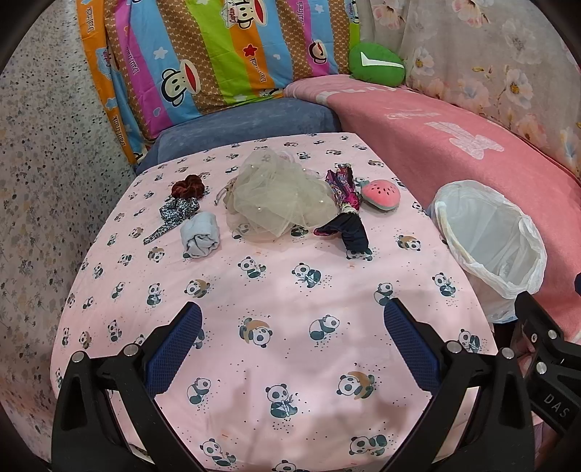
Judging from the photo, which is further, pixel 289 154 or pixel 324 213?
pixel 289 154

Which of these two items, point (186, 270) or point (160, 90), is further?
point (160, 90)

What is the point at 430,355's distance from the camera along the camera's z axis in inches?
2.44

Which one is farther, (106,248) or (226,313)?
(106,248)

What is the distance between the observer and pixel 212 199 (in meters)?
0.398

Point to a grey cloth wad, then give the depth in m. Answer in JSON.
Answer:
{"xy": [200, 234], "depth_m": 0.283}

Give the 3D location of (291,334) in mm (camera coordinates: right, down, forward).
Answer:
(0, 103, 217)

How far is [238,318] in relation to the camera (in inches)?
9.14

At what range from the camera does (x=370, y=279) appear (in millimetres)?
253

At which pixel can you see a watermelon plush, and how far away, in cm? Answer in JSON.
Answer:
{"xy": [382, 195], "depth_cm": 30.7}

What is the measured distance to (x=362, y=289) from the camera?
0.245 meters

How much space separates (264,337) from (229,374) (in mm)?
55

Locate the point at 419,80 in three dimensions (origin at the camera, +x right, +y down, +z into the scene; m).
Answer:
(0.738, -0.897, 0.897)

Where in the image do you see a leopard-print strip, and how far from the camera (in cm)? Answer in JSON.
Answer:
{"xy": [174, 216], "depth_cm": 35.9}

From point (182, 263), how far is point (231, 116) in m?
0.818

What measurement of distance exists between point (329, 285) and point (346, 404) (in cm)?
13.7

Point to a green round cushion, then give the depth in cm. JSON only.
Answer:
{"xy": [377, 64], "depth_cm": 95.4}

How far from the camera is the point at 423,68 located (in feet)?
2.641

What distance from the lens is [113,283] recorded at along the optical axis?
0.278 m

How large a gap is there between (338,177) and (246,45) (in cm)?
92.3

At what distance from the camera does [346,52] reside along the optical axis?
0.983m

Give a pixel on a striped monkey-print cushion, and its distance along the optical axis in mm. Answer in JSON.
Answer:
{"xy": [218, 54], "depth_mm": 716}

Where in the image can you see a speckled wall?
[40,163]
